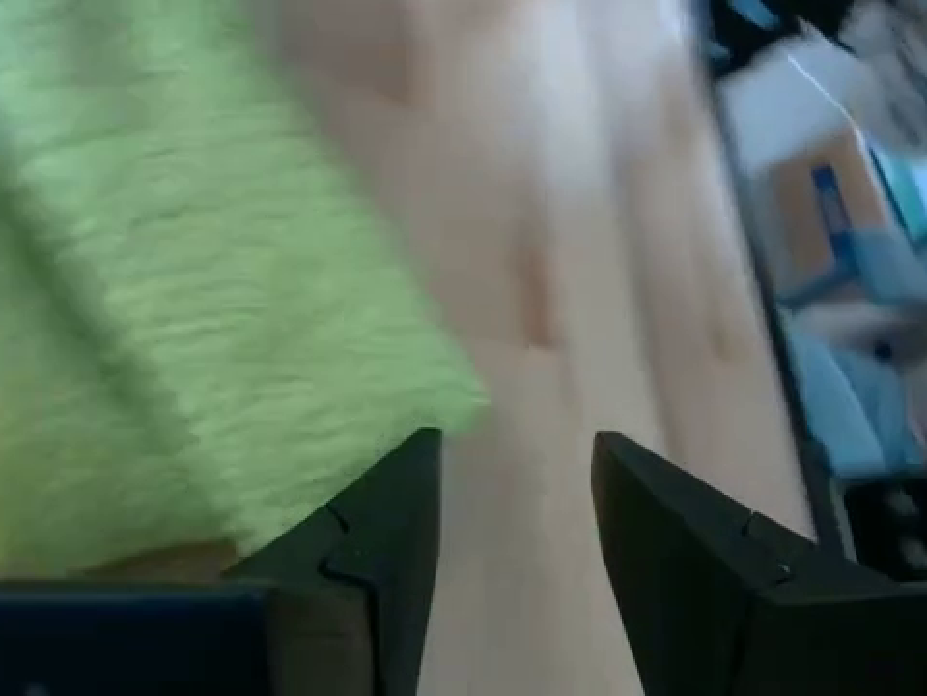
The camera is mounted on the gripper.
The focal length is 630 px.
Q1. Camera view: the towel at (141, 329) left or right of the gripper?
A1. Left.

